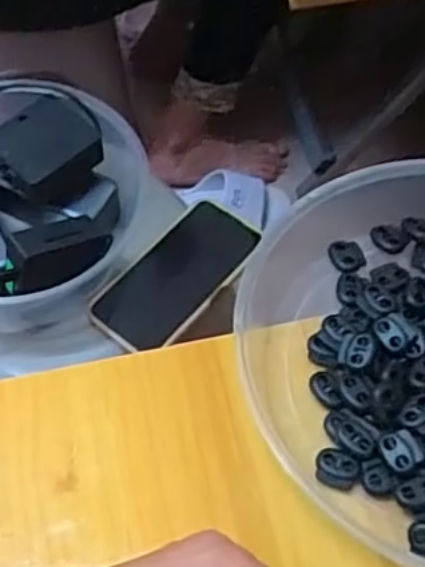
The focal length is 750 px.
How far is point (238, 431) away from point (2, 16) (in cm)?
67.7

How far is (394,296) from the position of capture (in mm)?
425

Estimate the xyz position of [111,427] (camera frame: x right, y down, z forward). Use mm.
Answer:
(-53, 74, 387)

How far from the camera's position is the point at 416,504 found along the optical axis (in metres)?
0.361

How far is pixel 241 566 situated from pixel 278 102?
85.0cm

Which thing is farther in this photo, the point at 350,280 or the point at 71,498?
the point at 350,280

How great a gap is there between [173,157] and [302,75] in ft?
0.720

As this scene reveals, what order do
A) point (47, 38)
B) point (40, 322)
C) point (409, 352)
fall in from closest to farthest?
point (409, 352) < point (40, 322) < point (47, 38)

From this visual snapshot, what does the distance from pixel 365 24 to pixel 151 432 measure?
756 millimetres

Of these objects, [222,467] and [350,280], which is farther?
[350,280]

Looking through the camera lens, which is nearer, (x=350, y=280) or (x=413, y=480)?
(x=413, y=480)

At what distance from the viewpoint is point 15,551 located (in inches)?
14.35

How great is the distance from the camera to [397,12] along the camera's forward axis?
970 millimetres

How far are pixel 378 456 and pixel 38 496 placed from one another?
169mm

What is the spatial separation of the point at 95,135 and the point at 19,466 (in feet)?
1.137

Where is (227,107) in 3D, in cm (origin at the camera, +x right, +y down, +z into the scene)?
(2.0, -24.6, 105.3)

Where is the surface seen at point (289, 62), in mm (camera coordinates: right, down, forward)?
(102, -297, 1014)

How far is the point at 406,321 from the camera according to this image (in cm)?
41.1

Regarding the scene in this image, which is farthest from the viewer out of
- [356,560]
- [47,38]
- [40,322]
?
[47,38]

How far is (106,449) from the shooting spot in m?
0.382

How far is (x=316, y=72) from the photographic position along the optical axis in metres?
1.026

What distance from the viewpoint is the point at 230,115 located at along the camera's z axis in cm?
106.5

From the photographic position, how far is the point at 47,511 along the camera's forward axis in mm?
371
